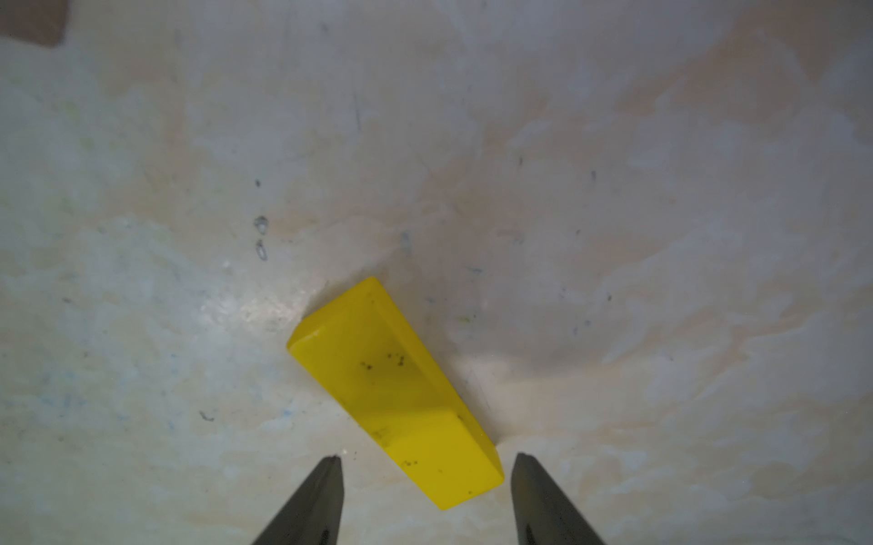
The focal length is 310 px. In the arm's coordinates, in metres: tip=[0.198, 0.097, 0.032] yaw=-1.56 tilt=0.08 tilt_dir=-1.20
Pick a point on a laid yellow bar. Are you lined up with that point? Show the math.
Laid yellow bar: pixel (356, 343)
Spot straight below the gripper: (431, 434)
Error right in the picture ~ -0.022 m
Error up in the picture ~ 0.035 m
Picture right, in the arm's axes = (cos(yaw), sin(yaw)) = (cos(-1.56), sin(-1.56)) = (0.011, -1.000)
Picture up, in the arm's axes = (-sin(yaw), cos(yaw)) = (1.000, 0.011)
Move = error right * picture right + error up * picture up = -0.022 * (0.011, -1.000) + 0.035 * (1.000, 0.011) = (0.035, 0.022) m
Goal = tip + move = (0.198, 0.097) + (0.035, 0.022) = (0.233, 0.119) m
Length of the move = sqrt(0.035**2 + 0.022**2) = 0.041 m
Lined up (within 0.02 m)? 0.041 >= 0.02, so no
